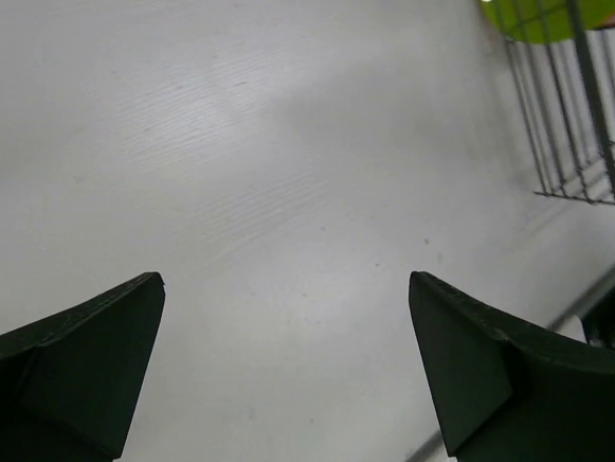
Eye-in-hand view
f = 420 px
Which one's further back, point 307,424 or point 152,287?
Point 307,424.
Taking depth into account, what's the distance between point 173,247 and point 371,458 (inches)?
11.9 in.
Give me the range from the camera to point 110,230. [inches]
11.8 in.
What distance separates point 173,247 from the camera (inches)?
12.6 in.
Where along the depth axis is point 559,415, counting from the camera (inches)?
2.5 in.
